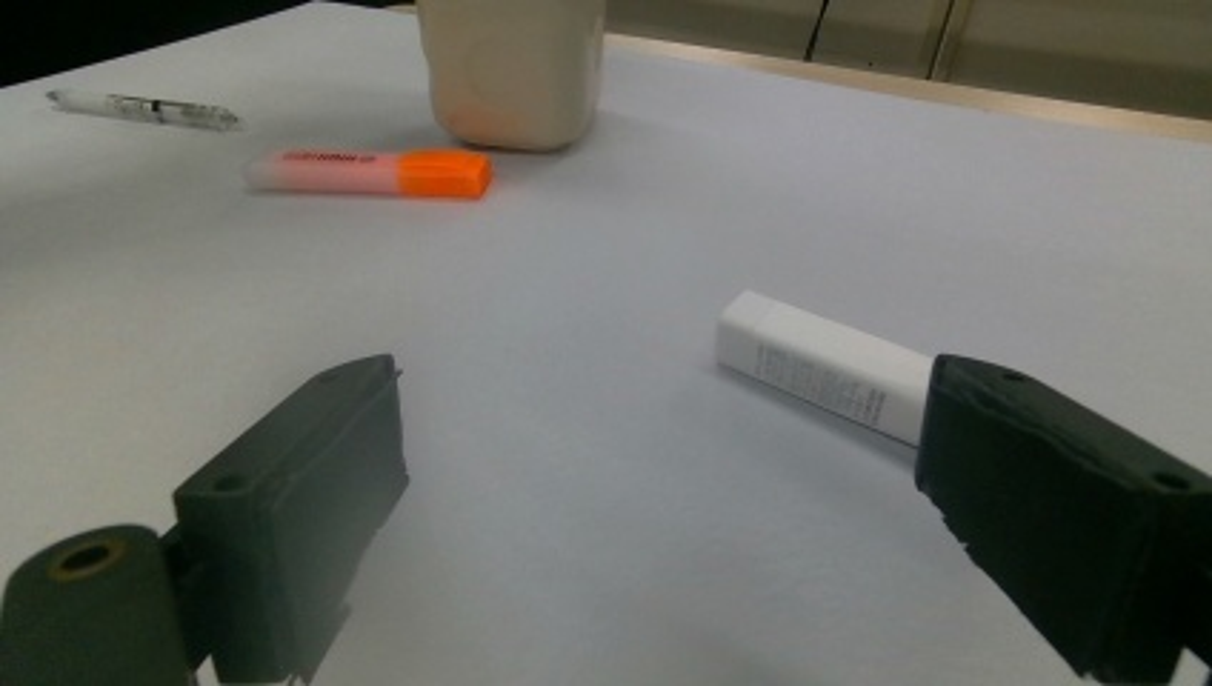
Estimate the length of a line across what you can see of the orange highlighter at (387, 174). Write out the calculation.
Real size ≈ 12.0 cm
Edges: (247, 174), (490, 174)
Size in pixels = 490 - 247 = 243 px
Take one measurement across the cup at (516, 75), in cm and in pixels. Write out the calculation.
Real size ≈ 8.6 cm
Edges: (430, 75), (598, 75)
Size in pixels = 598 - 430 = 168 px
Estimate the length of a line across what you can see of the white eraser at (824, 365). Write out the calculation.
Real size ≈ 2.4 cm
Edges: (809, 402), (841, 326)
Size in pixels = √((841 - 809)² + (402 - 326)²) = 82 px
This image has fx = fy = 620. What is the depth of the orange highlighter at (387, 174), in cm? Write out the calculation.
Depth = focal length × real size / size in pixels = 620 × 12.0 / 243 = 30.6 cm
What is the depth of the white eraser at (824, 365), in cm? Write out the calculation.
Depth = focal length × real size / size in pixels = 620 × 2.4 / 82 = 18.1 cm
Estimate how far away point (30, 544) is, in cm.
16.2
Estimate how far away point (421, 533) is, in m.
0.16
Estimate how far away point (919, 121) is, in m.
0.34
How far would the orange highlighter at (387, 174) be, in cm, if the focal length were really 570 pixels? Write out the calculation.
Depth = focal length × real size / size in pixels = 570 × 12.0 / 243 = 28.1 cm
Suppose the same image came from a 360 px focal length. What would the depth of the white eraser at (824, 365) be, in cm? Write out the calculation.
Depth = focal length × real size / size in pixels = 360 × 2.4 / 82 = 10.5 cm
